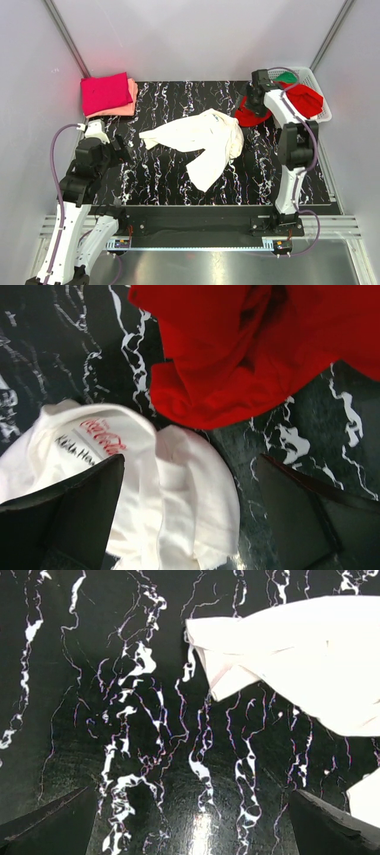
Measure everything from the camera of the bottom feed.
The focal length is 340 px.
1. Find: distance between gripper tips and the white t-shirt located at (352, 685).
351 mm
